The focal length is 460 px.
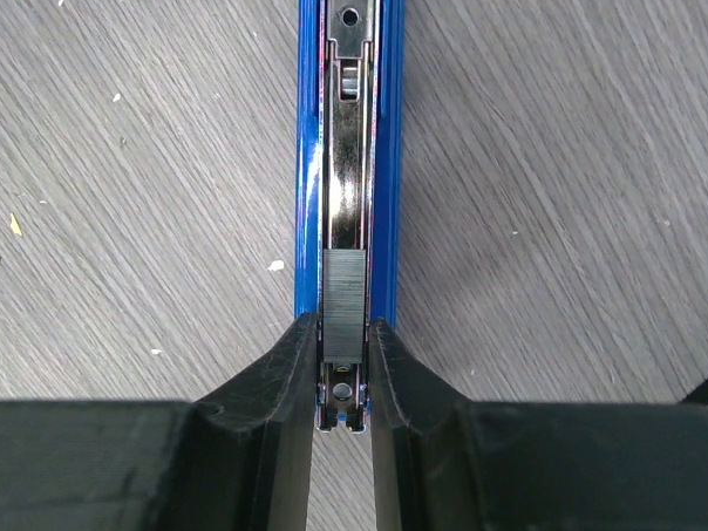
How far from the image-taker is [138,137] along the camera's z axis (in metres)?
0.161

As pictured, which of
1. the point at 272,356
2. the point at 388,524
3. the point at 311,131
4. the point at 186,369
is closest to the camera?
the point at 388,524

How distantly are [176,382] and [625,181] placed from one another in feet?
0.588

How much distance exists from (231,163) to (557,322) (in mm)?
128

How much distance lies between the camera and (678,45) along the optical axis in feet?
0.457

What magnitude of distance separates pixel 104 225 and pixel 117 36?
66 millimetres

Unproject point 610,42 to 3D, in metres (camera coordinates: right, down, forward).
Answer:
(0.079, -0.068, 0.141)

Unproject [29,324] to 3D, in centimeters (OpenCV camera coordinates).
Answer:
(-13.1, 2.4, 18.3)

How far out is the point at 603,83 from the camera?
14.4cm

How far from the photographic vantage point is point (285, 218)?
163mm

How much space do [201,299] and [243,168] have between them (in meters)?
0.052

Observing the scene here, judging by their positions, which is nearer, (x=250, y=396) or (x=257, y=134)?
(x=250, y=396)

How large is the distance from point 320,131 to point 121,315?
0.370 ft

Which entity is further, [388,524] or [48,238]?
[48,238]

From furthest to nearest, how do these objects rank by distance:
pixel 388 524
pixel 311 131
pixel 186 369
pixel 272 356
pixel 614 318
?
pixel 186 369 > pixel 614 318 > pixel 311 131 > pixel 272 356 > pixel 388 524

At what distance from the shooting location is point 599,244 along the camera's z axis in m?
0.155

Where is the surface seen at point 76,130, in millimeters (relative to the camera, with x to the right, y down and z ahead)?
(-99, -48, 163)

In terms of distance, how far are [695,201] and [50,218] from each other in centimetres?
22.7

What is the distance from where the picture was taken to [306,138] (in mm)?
139

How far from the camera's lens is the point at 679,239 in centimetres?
15.2

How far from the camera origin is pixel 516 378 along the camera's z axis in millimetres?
168

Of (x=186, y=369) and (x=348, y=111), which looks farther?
(x=186, y=369)

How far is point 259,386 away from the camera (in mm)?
86
